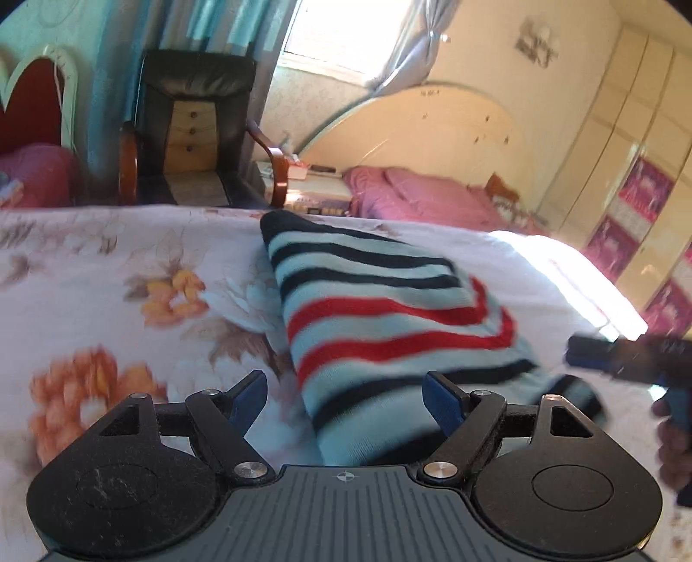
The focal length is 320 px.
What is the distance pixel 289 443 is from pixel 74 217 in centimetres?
31.6

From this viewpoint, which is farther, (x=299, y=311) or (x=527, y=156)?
(x=527, y=156)

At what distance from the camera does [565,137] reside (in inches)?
80.48

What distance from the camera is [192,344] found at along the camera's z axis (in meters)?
0.22

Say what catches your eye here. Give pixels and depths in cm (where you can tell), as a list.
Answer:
- striped sweater [389,320]
- floral bedsheet [108,277]: 22.3 cm

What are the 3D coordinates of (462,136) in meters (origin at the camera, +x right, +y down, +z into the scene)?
(0.719, -1.016, 1.732)

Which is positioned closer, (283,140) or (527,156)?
(283,140)

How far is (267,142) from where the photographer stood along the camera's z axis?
1.07 metres

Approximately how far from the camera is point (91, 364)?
16.9 cm

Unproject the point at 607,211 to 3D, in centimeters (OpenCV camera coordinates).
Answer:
(219.9, -75.5, 198.4)

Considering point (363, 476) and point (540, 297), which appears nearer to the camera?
point (363, 476)

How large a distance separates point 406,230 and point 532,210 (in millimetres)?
2757

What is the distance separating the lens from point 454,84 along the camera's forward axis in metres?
1.45

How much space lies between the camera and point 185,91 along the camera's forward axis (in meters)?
0.88

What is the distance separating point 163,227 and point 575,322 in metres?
0.65

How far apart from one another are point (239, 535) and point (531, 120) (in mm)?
2625

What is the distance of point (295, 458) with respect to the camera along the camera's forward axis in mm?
187

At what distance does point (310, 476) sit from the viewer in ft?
0.20
